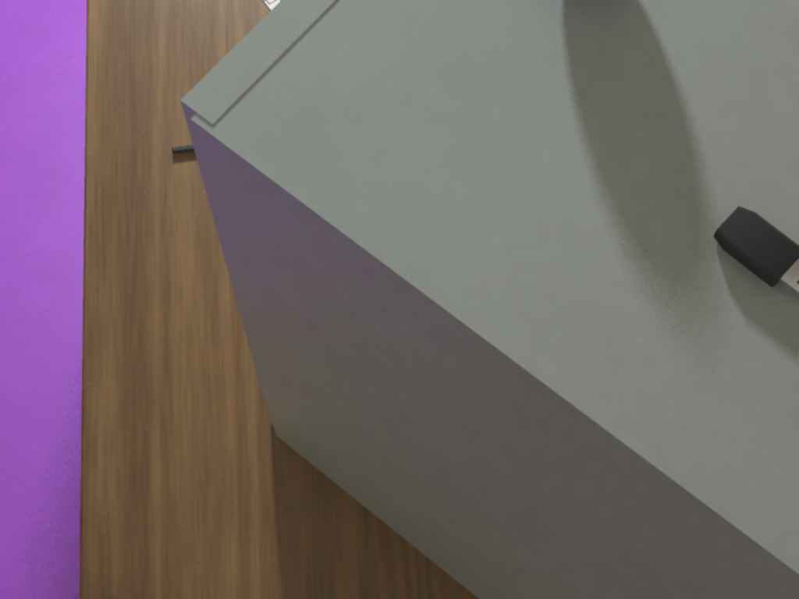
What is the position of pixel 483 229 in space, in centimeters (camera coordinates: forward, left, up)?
(55.6, -3.1, 2.6)

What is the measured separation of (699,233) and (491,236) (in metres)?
0.08

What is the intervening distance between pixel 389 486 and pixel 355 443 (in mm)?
40

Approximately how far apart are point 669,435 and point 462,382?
101 millimetres

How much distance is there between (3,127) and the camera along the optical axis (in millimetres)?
1974

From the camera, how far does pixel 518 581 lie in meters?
0.80

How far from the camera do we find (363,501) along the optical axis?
912 millimetres

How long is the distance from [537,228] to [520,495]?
157 mm

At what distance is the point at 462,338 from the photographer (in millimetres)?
555

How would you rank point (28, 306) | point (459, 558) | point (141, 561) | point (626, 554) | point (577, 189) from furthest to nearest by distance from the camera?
point (28, 306), point (141, 561), point (459, 558), point (626, 554), point (577, 189)

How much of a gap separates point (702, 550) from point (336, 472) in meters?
0.38

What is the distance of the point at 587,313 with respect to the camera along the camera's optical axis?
1.779 feet

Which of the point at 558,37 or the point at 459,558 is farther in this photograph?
the point at 459,558

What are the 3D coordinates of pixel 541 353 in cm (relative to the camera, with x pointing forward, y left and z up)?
(53.6, -5.1, -1.9)

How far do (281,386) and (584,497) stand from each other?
0.870 feet

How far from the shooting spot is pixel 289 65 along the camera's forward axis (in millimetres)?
584

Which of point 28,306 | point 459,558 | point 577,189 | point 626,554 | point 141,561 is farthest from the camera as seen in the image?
point 28,306

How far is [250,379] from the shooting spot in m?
0.96

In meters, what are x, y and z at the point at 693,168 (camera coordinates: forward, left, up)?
(0.565, -0.111, 0.050)

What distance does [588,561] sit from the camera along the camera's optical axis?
67.0 cm

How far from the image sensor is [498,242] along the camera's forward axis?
0.55 meters

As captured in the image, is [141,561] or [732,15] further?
[141,561]
